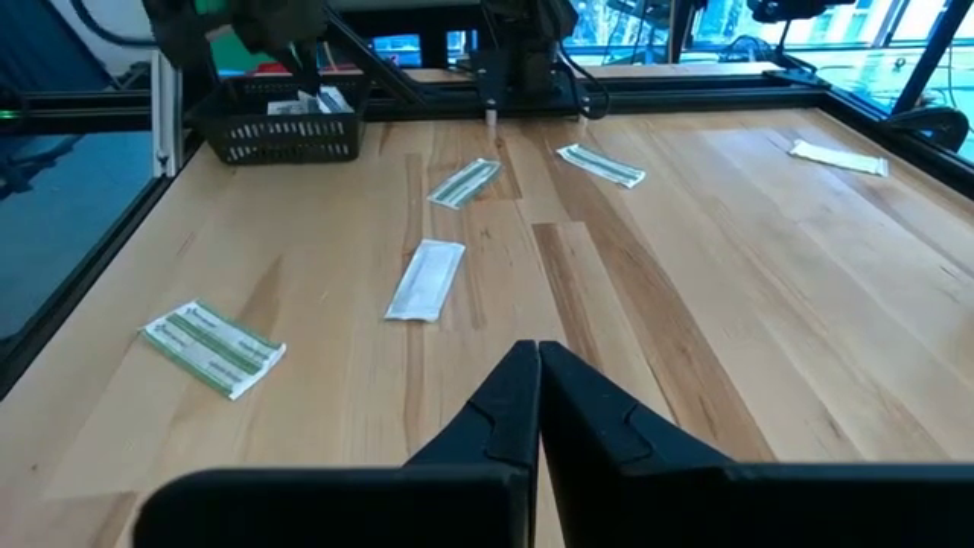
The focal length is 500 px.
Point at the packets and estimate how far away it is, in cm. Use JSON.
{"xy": [215, 349], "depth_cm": 29.5}
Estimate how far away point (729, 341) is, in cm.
30.8
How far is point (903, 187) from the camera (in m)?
0.462
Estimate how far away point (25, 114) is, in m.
0.521
